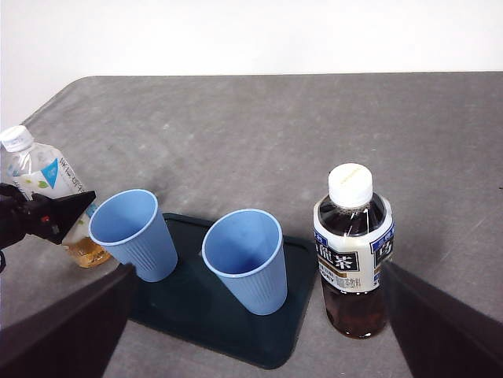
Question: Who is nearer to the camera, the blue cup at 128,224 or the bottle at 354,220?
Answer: Looking at the blue cup at 128,224 and the bottle at 354,220, the camera sits closer to the bottle.

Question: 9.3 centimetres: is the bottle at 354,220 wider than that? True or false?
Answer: False

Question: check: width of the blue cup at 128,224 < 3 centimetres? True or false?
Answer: False

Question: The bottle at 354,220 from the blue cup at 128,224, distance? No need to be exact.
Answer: The bottle at 354,220 and the blue cup at 128,224 are 31 centimetres apart.

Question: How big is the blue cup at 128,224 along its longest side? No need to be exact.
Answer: The longest visible dimension of the blue cup at 128,224 is 12 centimetres.

